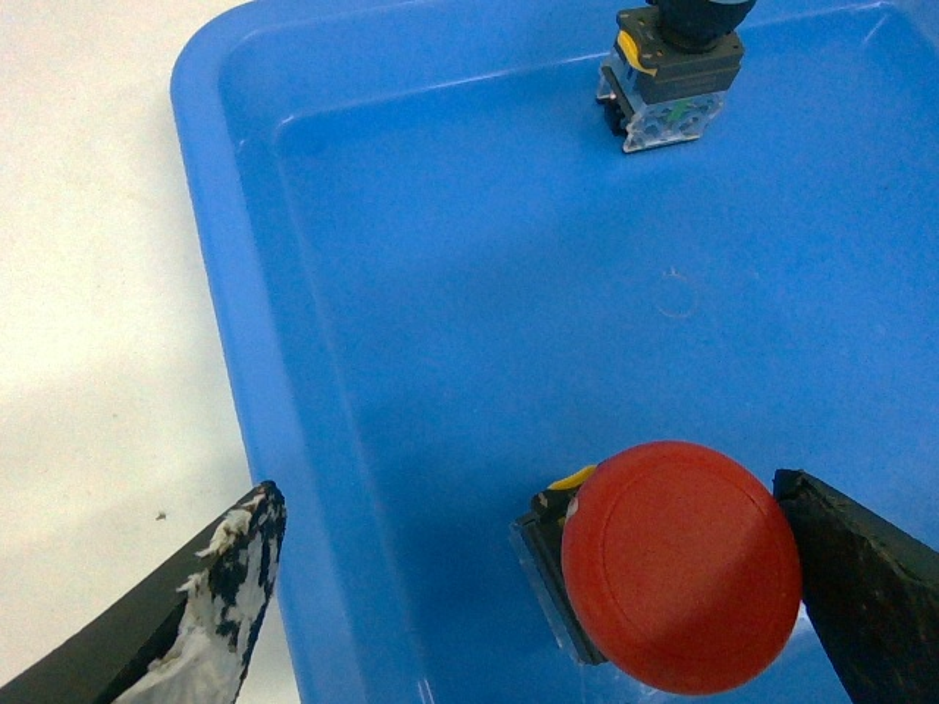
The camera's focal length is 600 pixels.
How much more must the gripper move forward for its fingers to be level with the shallow blue tray at pixel (440, 294)? Tell me briefly.
Answer:
Looks like 9.8 cm.
How much left-right adjustment before the fingers are lined up with the shallow blue tray at pixel (440, 294)? Tell me briefly.
Answer:
For the shallow blue tray at pixel (440, 294): 2.2 cm left.
What about the red button at pixel (682, 565), within 1 cm of the jaw tips? Yes or no?
Answer:
no
